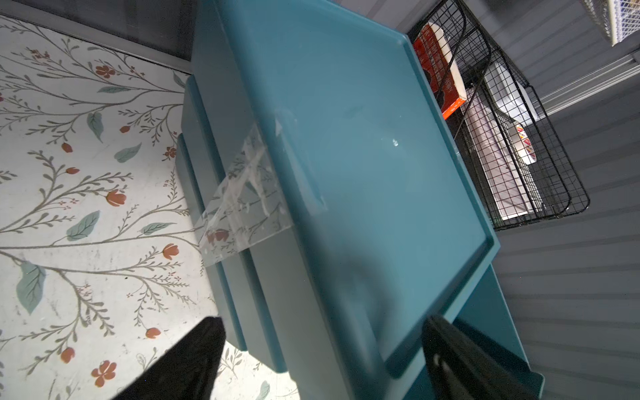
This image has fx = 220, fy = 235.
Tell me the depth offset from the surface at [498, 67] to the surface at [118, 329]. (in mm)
-216 mm
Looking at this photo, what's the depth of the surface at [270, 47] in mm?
110 mm
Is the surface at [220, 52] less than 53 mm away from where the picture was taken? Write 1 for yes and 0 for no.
0
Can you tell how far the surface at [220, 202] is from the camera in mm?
165 mm
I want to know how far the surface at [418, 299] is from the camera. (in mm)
115 mm
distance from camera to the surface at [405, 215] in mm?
134 mm
